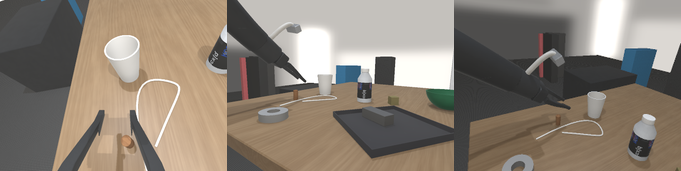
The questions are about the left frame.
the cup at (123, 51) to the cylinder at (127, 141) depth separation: 9.1cm
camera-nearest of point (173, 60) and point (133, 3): Point (173, 60)
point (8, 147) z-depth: 111.4cm
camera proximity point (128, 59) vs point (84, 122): Point (128, 59)
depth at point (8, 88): 156.6cm
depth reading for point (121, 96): 28.5cm
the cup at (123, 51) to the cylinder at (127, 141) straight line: 19.7cm
